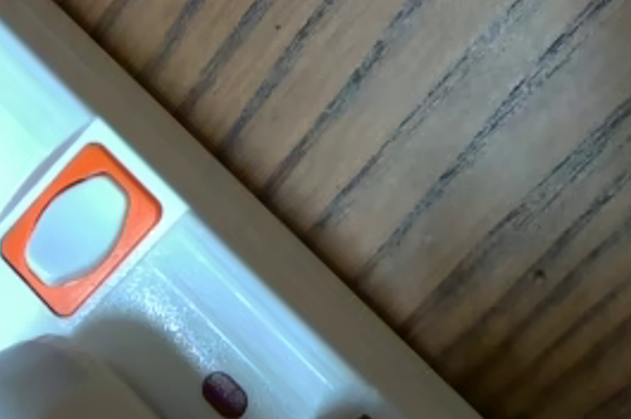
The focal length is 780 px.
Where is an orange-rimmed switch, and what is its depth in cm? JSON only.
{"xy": [86, 222], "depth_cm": 10.7}
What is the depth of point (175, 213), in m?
0.106
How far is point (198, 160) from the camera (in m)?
0.118
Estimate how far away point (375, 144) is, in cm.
11.5
